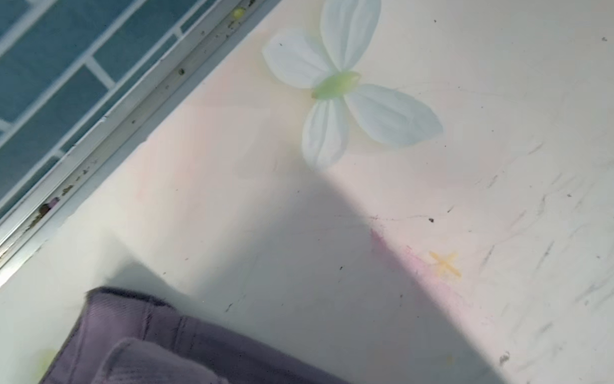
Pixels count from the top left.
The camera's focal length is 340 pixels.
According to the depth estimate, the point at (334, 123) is 224mm from the camera.
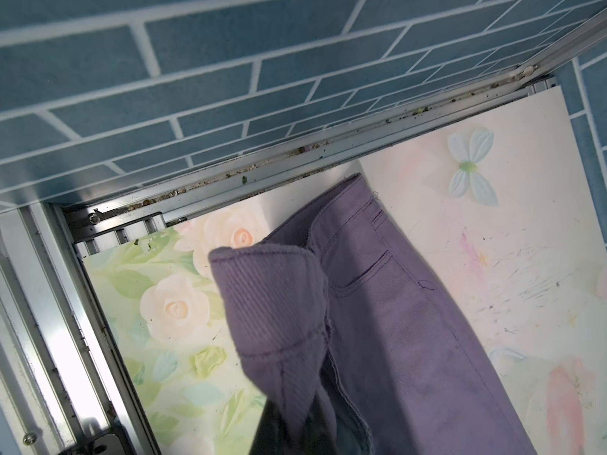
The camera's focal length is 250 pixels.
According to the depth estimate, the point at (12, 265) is 225mm from the camera.
